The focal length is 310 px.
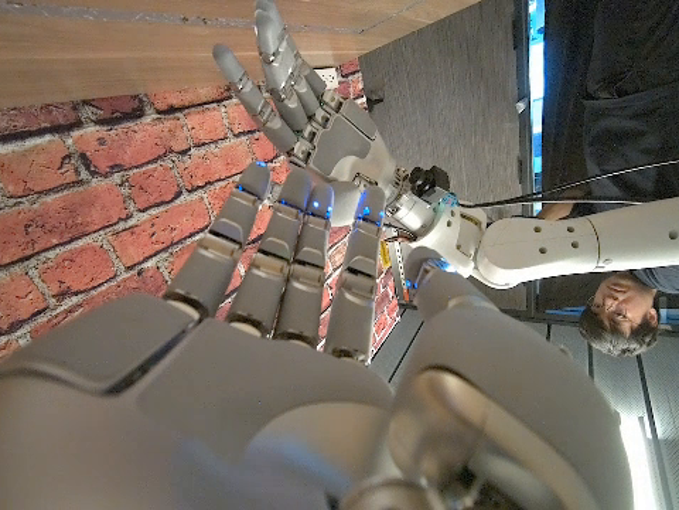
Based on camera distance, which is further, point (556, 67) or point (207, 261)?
point (556, 67)

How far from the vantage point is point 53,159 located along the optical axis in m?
0.45

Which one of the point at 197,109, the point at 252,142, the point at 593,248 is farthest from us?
the point at 252,142

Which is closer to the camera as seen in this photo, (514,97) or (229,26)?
(229,26)

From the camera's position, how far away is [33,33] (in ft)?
0.89

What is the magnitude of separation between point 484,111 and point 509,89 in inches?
5.71

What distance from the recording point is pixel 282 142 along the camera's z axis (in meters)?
0.31

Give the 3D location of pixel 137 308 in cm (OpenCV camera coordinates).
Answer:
(-4.5, 1.1, 6.9)

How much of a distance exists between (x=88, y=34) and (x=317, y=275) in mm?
358

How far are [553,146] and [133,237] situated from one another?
6.130 feet

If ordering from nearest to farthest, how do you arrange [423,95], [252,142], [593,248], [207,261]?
[207,261] → [593,248] → [252,142] → [423,95]

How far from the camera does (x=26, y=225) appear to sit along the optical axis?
42.1 centimetres

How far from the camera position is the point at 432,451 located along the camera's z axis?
54mm

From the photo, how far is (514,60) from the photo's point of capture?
166.0 centimetres

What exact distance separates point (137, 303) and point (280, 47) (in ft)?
0.80

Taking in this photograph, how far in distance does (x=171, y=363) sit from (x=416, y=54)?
2191mm

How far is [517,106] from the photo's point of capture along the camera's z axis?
1.72m

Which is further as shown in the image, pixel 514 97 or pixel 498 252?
pixel 514 97

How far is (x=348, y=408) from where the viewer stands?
0.06 meters

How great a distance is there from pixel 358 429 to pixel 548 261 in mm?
389

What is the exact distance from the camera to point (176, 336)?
0.220 feet

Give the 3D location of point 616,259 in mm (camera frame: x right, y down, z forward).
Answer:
(309, 6, 357)

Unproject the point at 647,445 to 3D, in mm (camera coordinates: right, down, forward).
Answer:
(1273, 730, 1298)
